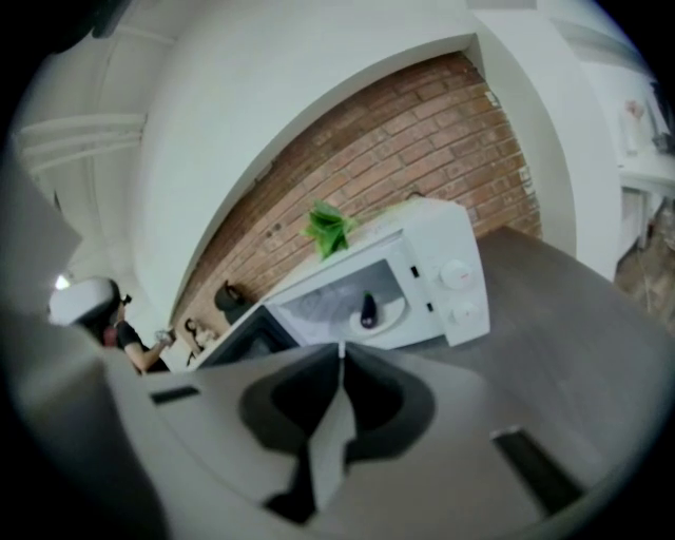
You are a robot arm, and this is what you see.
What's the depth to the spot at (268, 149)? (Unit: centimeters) Along the camera's viewing axis, the spot at (268, 149) is 45.5 cm out.
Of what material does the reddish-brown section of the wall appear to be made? It appears to be brick.
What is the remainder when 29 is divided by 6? The remainder when 29 is divided by 6 is 5.
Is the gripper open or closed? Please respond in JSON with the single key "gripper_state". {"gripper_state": "closed"}
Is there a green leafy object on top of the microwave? Yes, there is.
